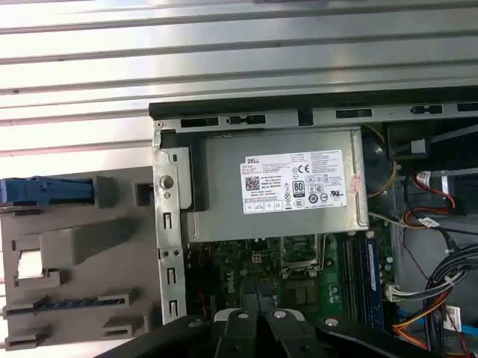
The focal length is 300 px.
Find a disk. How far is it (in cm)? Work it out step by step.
Position in the image: (45, 191)
Edges: (47, 177), (47, 205)
Apparent size = 205 − 177 = 28 px
True size ≈ 2.4 cm
Depth = focal length × true size ÷ apparent size = 300 × 2.4 ÷ 28 = 25.7 cm
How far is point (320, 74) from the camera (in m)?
0.389
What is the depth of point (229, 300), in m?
0.351
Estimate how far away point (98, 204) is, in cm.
33.2
